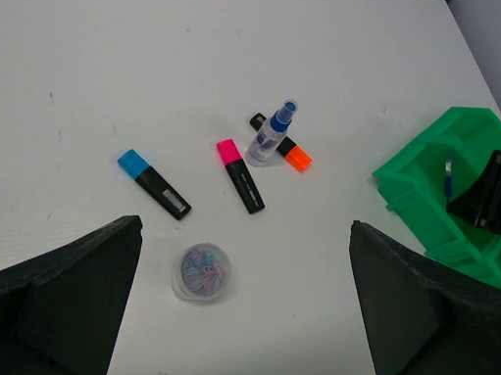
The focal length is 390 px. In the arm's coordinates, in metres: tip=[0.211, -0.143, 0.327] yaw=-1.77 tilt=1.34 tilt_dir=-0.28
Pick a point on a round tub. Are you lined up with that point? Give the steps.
Round tub: at (202, 271)
Spot straight below the gripper: (156, 316)
Gap right in the image ≈ 0.039 m
Gap up in the image ≈ 0.044 m
Image right, in the arm's axes = (cos(yaw), sin(yaw)) = (cos(-1.77), sin(-1.77)) = (-0.198, -0.980)
Image up, in the arm's axes = (-sin(yaw), cos(yaw)) = (0.980, -0.198)
Move = gap right · image right + gap up · image up = 0.039 · (-0.198, -0.980) + 0.044 · (0.980, -0.198) = (0.035, -0.047) m
Goal = tip + move = (0.211, -0.143) + (0.035, -0.047) = (0.246, -0.190) m
Length of the move = √(0.035² + (-0.047)²) = 0.059 m
Lined up (within 0.02 m)? 0.059 ≥ 0.02, so no
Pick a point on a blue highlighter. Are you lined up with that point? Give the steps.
Blue highlighter: at (154, 183)
Spot straight below the gripper: (156, 316)
Gap right in the image ≈ -0.022 m
Gap up in the image ≈ 0.150 m
Image right, in the arm's axes = (cos(yaw), sin(yaw)) = (cos(-1.77), sin(-1.77)) = (-0.198, -0.980)
Image up, in the arm's axes = (-sin(yaw), cos(yaw)) = (0.980, -0.198)
Move = gap right · image right + gap up · image up = -0.022 · (-0.198, -0.980) + 0.150 · (0.980, -0.198) = (0.151, -0.008) m
Goal = tip + move = (0.211, -0.143) + (0.151, -0.008) = (0.362, -0.151) m
Length of the move = √(0.151² + (-0.008)²) = 0.151 m
Lined up (within 0.02 m)? 0.151 ≥ 0.02, so no
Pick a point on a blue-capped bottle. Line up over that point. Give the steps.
Blue-capped bottle: at (271, 134)
Spot straight below the gripper: (156, 316)
Gap right in the image ≈ 0.101 m
Gap up in the image ≈ 0.204 m
Image right, in the arm's axes = (cos(yaw), sin(yaw)) = (cos(-1.77), sin(-1.77)) = (-0.198, -0.980)
Image up, in the arm's axes = (-sin(yaw), cos(yaw)) = (0.980, -0.198)
Move = gap right · image right + gap up · image up = 0.101 · (-0.198, -0.980) + 0.204 · (0.980, -0.198) = (0.180, -0.139) m
Goal = tip + move = (0.211, -0.143) + (0.180, -0.139) = (0.391, -0.282) m
Length of the move = √(0.180² + (-0.139)²) = 0.227 m
Lined up to begin with (within 0.02 m)? 0.227 ≥ 0.02, so no
